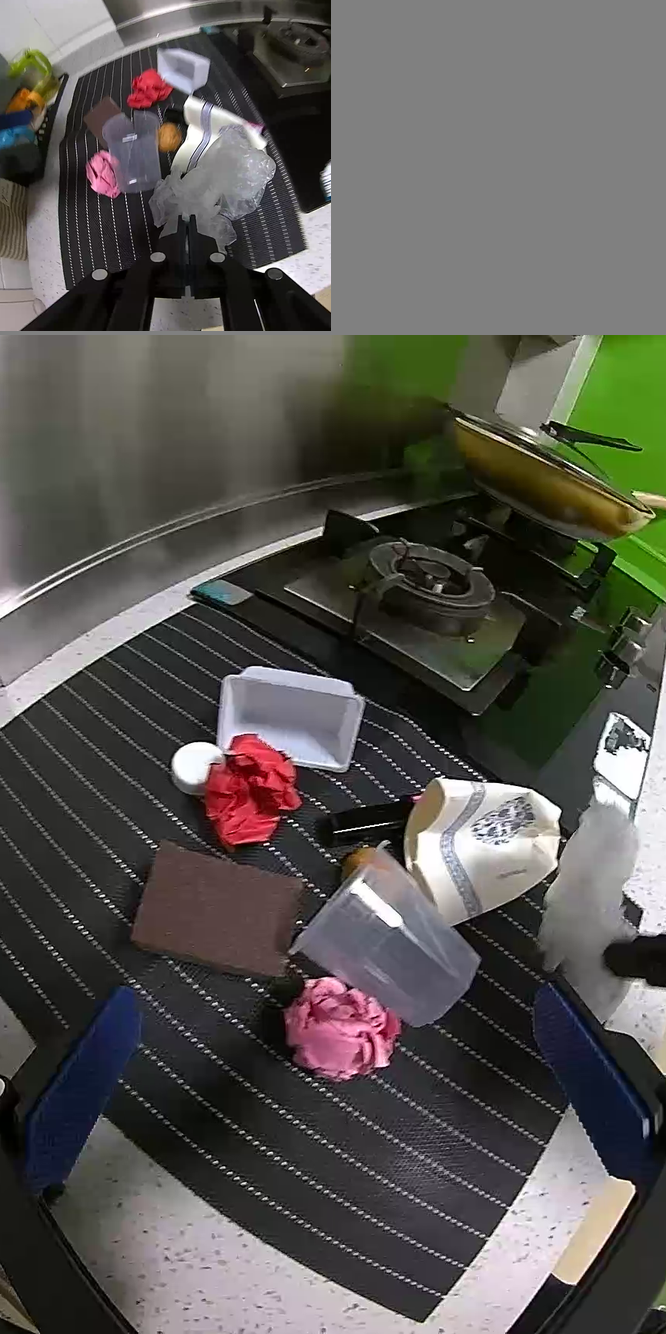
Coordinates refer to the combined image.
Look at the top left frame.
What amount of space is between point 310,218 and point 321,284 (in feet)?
0.259

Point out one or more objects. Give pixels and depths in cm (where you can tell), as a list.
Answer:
- crumpled clear plastic bag (214,176)
- small orange ball (169,137): 21.7 cm
- striped basket (0,221)
- striped black mat (87,221): 22.1 cm

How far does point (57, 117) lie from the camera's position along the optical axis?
0.342 metres

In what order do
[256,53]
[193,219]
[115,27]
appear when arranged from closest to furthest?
[193,219] → [256,53] → [115,27]

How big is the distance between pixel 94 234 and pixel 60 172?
12.6cm

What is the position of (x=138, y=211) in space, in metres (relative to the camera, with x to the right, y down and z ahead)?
(-0.031, 0.052, 0.207)

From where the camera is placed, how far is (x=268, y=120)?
200mm

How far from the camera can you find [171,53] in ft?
0.774

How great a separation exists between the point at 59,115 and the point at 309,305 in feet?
1.460

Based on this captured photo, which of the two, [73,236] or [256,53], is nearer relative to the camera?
[73,236]

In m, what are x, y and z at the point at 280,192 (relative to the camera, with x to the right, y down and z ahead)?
(0.120, 0.027, 0.168)

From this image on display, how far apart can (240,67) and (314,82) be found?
0.403 ft

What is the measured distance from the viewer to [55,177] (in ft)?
0.893

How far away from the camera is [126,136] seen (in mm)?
184

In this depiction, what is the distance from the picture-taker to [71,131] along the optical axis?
302mm

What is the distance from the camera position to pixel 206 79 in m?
0.243

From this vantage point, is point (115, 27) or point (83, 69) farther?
point (83, 69)

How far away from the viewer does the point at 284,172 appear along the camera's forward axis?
0.173m
